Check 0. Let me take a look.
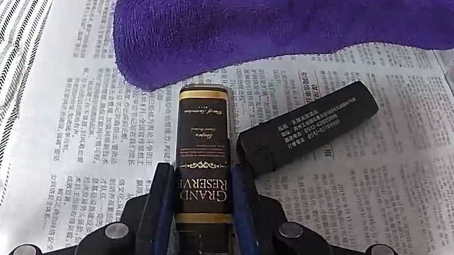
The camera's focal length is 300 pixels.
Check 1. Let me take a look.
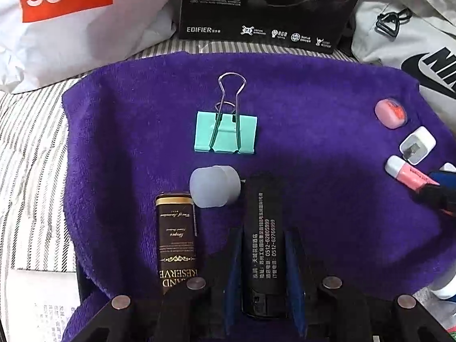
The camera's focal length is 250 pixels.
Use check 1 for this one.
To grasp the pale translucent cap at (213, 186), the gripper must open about 29 millimeters.
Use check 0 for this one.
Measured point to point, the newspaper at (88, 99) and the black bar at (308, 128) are 104 millimeters apart.
